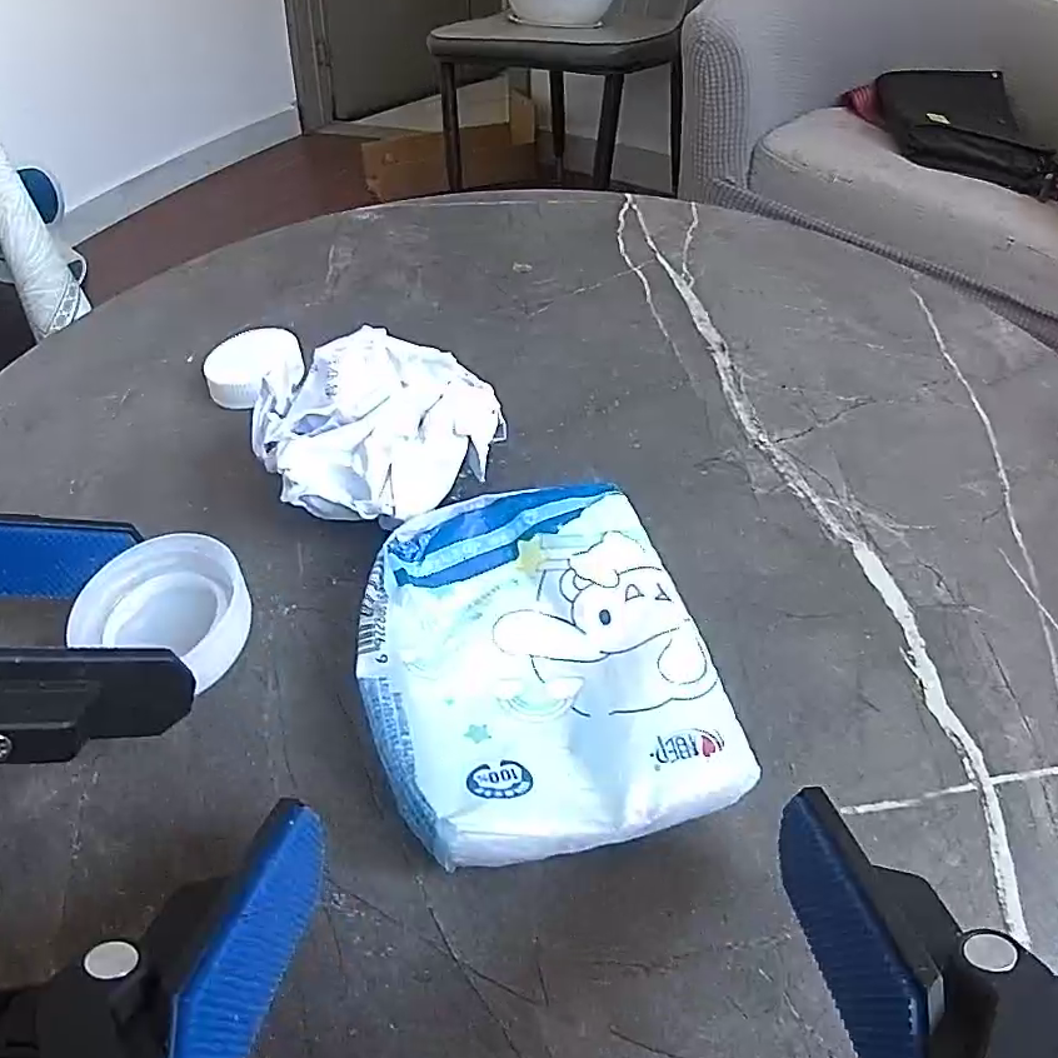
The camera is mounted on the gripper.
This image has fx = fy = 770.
**Which direction, right or left in the image, do you nudge the tissue pack to move it nearer the lid?**
left

**In the horizontal range covered by the lid and the tissue pack, is the tissue pack at the left or right end?**
right

